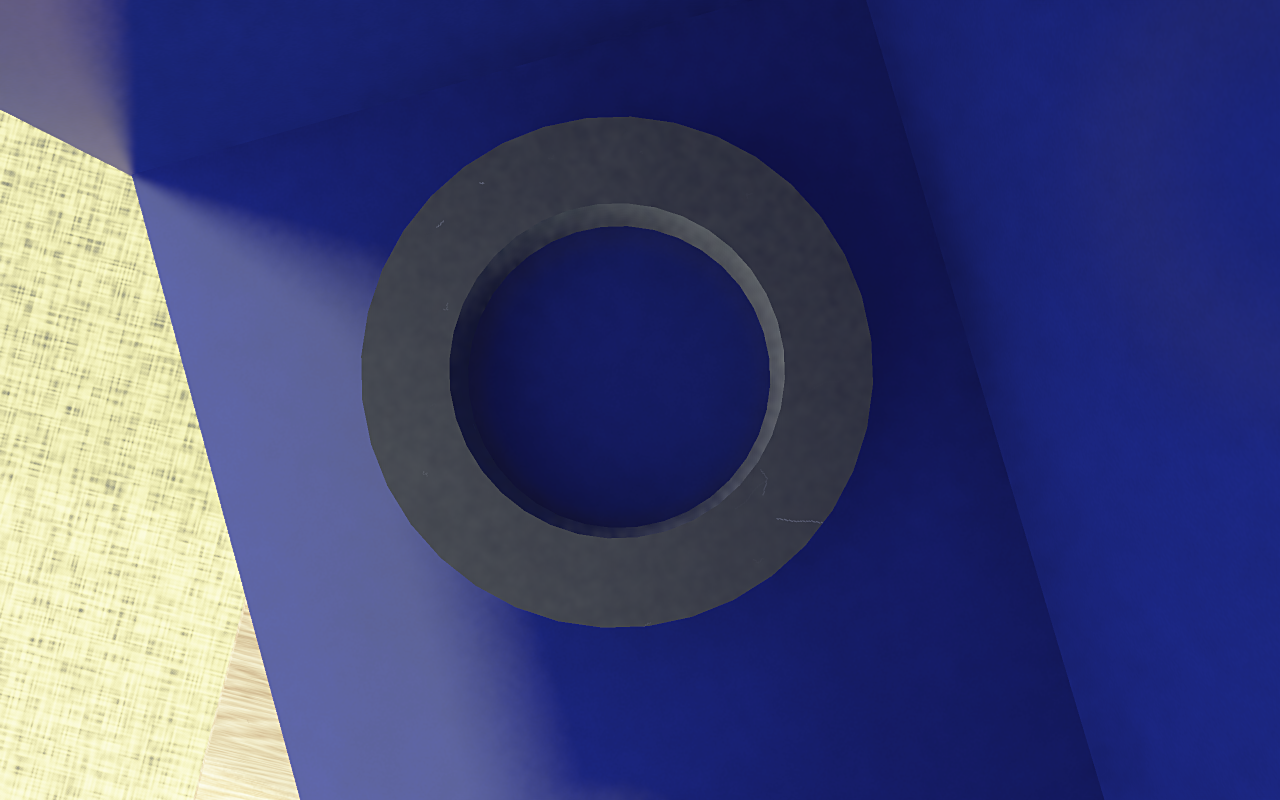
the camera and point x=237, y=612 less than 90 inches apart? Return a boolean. True
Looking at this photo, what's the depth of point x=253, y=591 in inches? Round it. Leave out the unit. 9
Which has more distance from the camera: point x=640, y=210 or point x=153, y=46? point x=640, y=210
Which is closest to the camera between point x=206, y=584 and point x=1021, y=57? point x=1021, y=57
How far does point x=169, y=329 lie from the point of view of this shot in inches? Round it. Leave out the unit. 49
